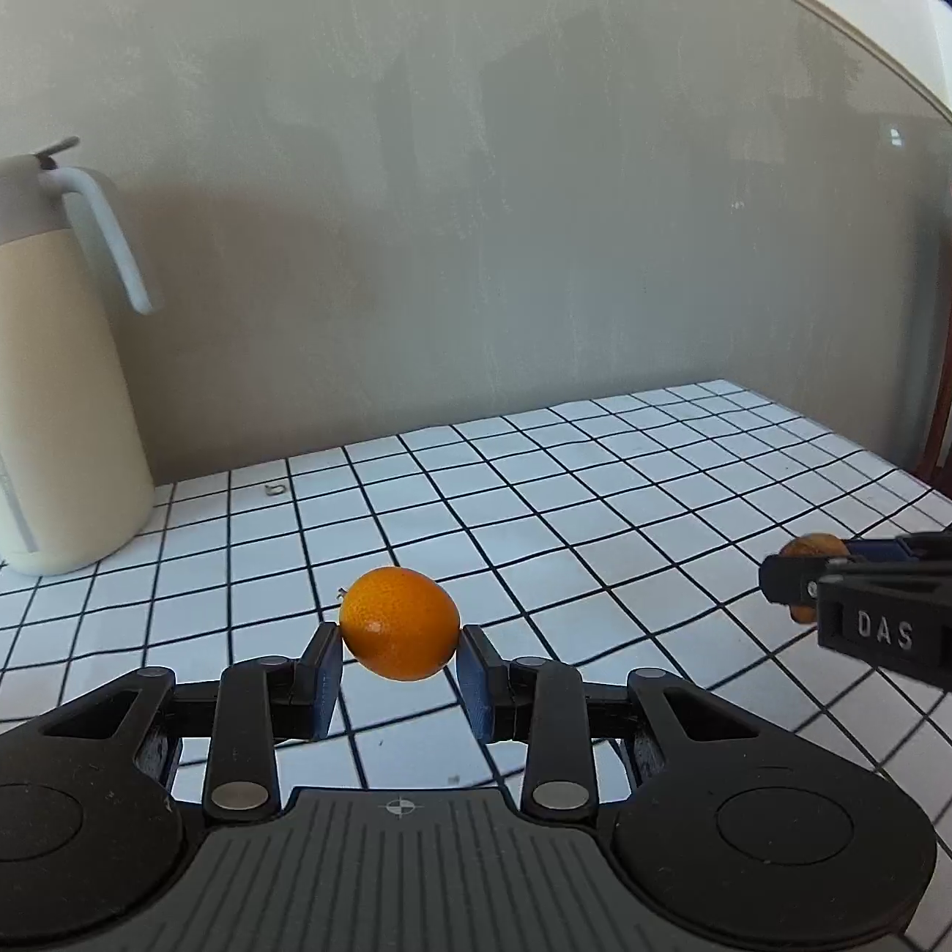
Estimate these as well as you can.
how wide the orange at (399, 622) is (cm)? That'd be about 3.4 cm.
camera to the orange at (399, 622) distance pls
Use cm. Estimated at 14.2 cm.
distance camera the cream thermos jug
Use cm. Looks like 26.9 cm.
